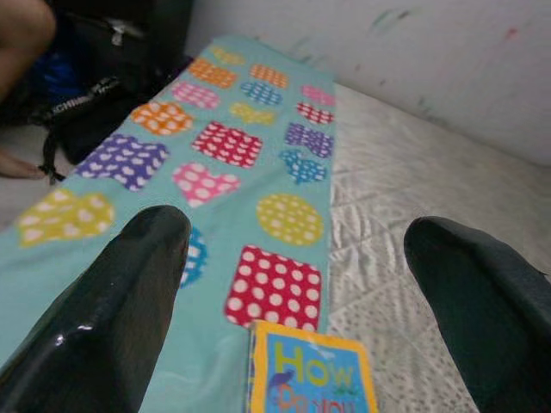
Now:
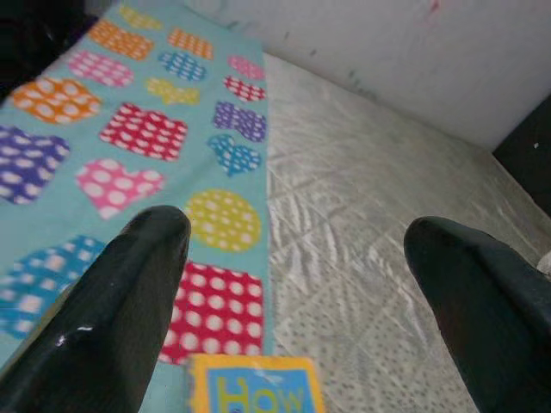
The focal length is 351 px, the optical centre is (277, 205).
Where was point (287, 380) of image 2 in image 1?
[338, 357]
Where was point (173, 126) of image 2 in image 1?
[250, 140]
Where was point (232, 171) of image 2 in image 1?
[300, 180]
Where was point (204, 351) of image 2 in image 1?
[266, 320]
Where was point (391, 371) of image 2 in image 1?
[446, 373]
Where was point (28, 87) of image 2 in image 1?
[143, 107]
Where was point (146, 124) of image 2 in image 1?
[228, 138]
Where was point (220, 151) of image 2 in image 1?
[290, 163]
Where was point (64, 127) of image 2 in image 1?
[165, 138]
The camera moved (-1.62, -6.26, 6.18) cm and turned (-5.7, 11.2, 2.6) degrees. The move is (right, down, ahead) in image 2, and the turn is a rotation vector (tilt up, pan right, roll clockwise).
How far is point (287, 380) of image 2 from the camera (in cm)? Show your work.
Same point in image 1: (338, 357)
Lens distortion: small
With the camera's turn undone = (338, 357) rotated by (5.7, -11.2, -2.6) degrees = (274, 314)
Disparity in y = 314 - 380 = -66 px
Pixels from centre = 314 - 205 = 109 px
Depth = (focal length * move down - pixels from centre * move ahead) / disparity = (351 * (-6.26) - 109 * 6.18) / (-66) = (-2197.26 - 673.62) / (-66) = -2870.88 / (-66) = 43.5 cm
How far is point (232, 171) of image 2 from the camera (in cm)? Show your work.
Same point in image 1: (300, 180)
Lens distortion: small
With the camera's turn undone = (300, 180) rotated by (5.7, -11.2, -2.6) degrees = (229, 145)
Disparity in y = 145 - 171 = -26 px
Pixels from centre = 145 - 205 = -60 px
Depth = (focal length * move down - pixels from centre * move ahead) / disparity = (351 * (-6.26) - (-60) * 6.18) / (-26) = (-2197.26 - (-370.8)) / (-26) = -1826.46 / (-26) = 70.2 cm
